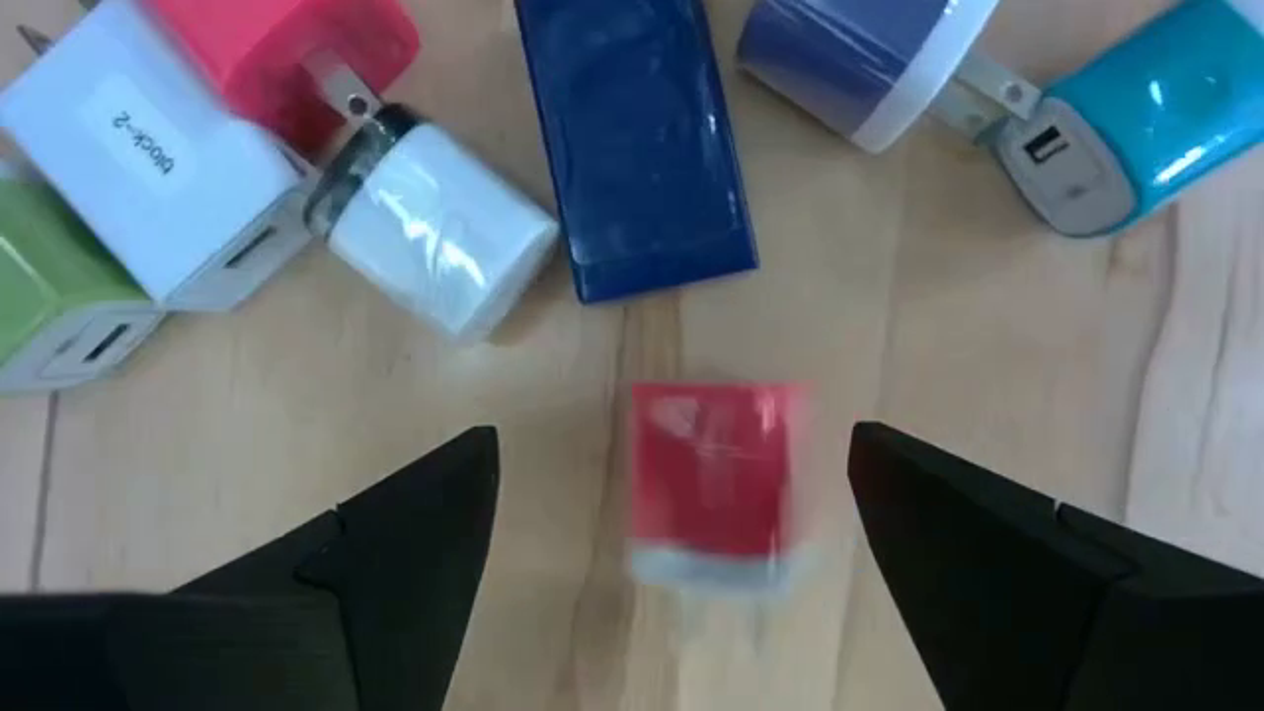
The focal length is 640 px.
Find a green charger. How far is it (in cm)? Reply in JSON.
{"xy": [81, 315], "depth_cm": 11.5}
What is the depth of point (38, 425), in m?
0.14
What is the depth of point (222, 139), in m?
0.11
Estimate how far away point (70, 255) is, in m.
0.12
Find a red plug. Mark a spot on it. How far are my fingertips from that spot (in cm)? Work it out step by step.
Where the fingertips would meet: at (691, 459), depth ≈ 10.9 cm
Red plug: at (713, 532), depth ≈ 10.8 cm
Ahead = object depth − fingertip depth = 10.8 − 10.9 = -0.1 cm
Right of the fingertips ≈ 0.4 cm
Down from the fingertips ≈ 1.2 cm
Straight-line distance = √(ahead² + right² + down²) = √((-0.1)² + 0.4² + 1.2²) = 1.3 cm
